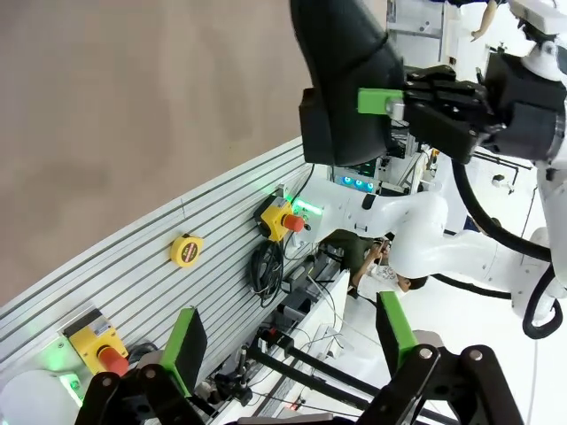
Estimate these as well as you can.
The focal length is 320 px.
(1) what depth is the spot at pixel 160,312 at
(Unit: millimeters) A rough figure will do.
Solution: 576 millimetres.
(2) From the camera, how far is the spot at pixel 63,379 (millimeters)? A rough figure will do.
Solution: 364 millimetres.
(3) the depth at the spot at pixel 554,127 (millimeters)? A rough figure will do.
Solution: 193 millimetres.
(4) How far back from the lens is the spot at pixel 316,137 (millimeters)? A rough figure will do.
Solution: 317 millimetres.
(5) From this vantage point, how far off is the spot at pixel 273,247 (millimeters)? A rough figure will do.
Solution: 821 millimetres.
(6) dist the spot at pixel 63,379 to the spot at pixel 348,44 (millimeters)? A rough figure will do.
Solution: 565 millimetres.
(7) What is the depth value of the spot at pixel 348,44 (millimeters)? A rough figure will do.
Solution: 236 millimetres.
